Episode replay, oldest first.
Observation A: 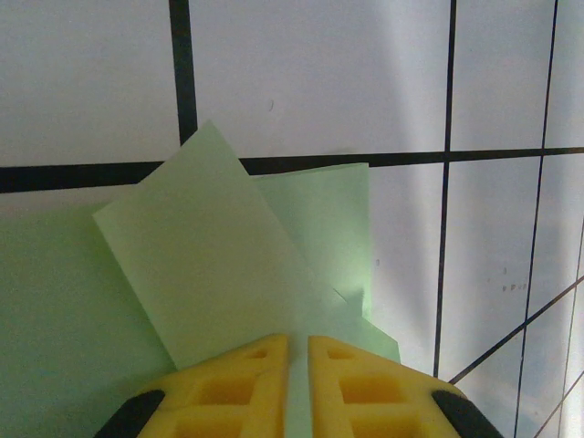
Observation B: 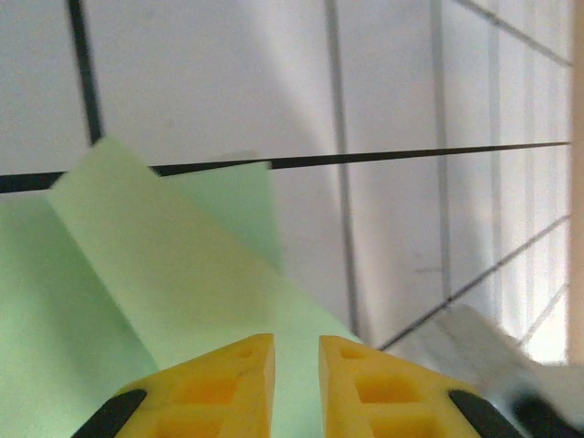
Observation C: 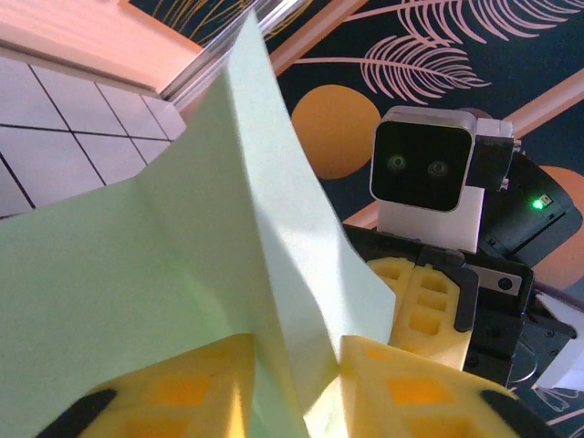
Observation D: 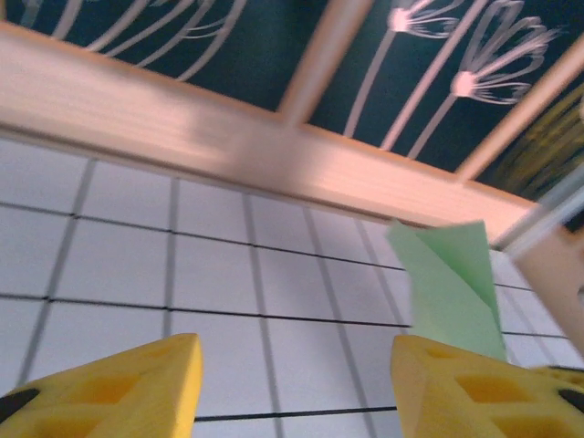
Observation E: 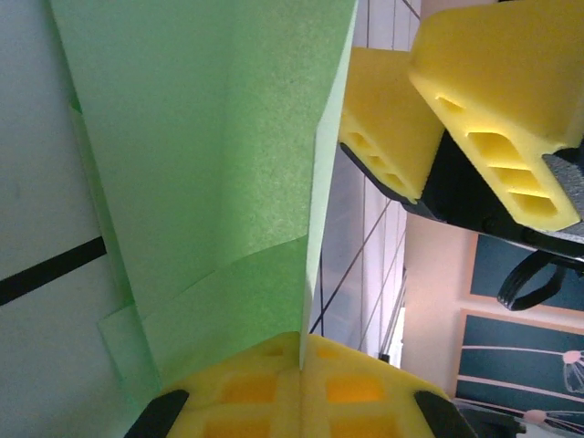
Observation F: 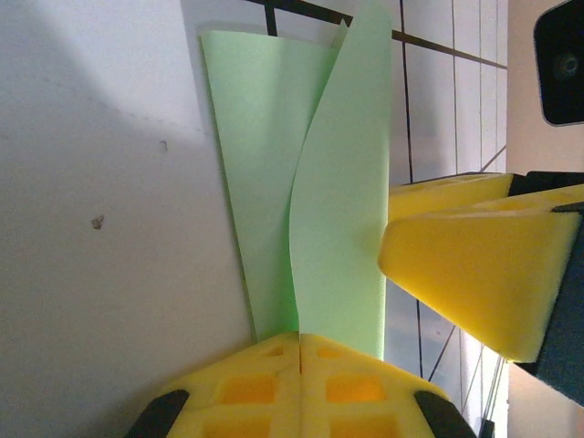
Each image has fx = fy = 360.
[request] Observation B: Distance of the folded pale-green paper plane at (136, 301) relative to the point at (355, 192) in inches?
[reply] The point at (355, 192) and the folded pale-green paper plane at (136, 301) sit about 4.1 inches from each other.
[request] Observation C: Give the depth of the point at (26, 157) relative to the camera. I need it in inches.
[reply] From the lens, the point at (26, 157) is about 13.9 inches away.
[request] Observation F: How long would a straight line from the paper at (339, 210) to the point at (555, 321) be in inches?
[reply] The point at (555, 321) lies at a distance from the paper at (339, 210) of about 2.1 inches.
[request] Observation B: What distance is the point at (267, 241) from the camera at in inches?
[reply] Along the camera's viewing axis, the point at (267, 241) is 5.2 inches out.
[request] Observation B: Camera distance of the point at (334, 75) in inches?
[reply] The point at (334, 75) lies at roughly 6.1 inches from the camera.
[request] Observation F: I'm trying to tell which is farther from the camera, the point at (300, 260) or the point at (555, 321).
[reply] Of the point at (300, 260) and the point at (555, 321), the more remote from the camera is the point at (300, 260).
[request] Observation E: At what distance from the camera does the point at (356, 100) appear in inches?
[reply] The distance between the camera and the point at (356, 100) comes out to 4.8 inches.
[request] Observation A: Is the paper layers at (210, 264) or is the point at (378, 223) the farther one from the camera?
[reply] In terms of distance to the camera, between the paper layers at (210, 264) and the point at (378, 223) the larger belongs to the point at (378, 223).
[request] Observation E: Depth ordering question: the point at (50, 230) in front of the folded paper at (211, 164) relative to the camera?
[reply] yep
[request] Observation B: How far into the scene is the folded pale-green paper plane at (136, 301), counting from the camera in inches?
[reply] Judging by eye, the folded pale-green paper plane at (136, 301) is 4.0 inches from the camera.
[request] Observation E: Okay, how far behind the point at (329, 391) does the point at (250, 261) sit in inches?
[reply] The point at (250, 261) is farther from the camera than the point at (329, 391) by 1.2 inches.
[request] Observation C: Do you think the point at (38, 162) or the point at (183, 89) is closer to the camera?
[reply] Between the point at (38, 162) and the point at (183, 89), the one closer to the camera is the point at (38, 162).
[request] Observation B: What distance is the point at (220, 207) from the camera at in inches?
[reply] Measured from the camera, the point at (220, 207) is 4.7 inches away.
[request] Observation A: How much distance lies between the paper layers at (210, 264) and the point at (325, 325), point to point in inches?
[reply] The distance from the paper layers at (210, 264) to the point at (325, 325) is 1.6 inches.
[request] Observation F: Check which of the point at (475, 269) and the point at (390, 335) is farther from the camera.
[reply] Between the point at (475, 269) and the point at (390, 335), the one lying at greater depth is the point at (390, 335).
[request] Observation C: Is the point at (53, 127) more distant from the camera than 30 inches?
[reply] nope
